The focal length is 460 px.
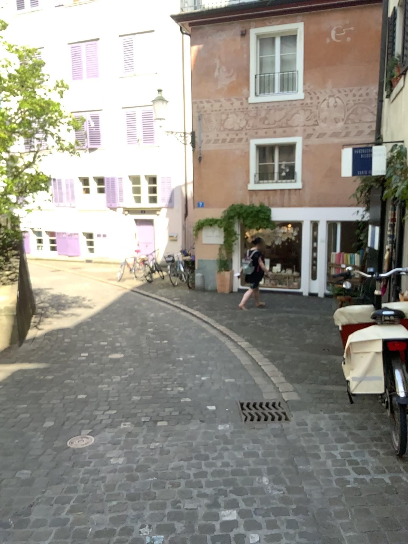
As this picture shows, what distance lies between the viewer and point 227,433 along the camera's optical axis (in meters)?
3.36

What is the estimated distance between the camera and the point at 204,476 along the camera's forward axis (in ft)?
8.99

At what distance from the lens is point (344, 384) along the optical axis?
4238 millimetres

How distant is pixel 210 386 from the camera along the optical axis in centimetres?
441

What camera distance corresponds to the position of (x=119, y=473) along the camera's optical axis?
280 centimetres

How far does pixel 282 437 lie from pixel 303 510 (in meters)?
0.89

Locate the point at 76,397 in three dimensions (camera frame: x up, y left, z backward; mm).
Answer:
(-1165, 1177, -4184)

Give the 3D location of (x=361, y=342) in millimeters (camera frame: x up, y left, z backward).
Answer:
(-438, -955, -2785)

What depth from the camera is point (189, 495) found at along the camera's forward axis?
254 centimetres

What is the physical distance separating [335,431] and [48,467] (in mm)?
1980

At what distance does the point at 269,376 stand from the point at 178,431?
1578 millimetres

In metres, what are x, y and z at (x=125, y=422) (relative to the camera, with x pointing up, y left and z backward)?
(-1.19, 0.62, -3.57)

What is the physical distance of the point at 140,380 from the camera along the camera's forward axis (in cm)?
462

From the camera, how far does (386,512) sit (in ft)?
7.60

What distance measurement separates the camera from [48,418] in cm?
371
